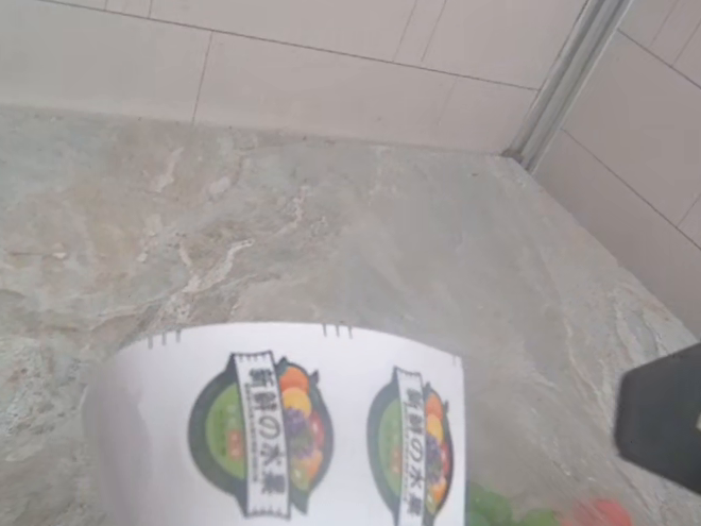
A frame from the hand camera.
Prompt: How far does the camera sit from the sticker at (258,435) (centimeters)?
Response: 9.1

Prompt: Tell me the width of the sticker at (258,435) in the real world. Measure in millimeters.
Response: 19

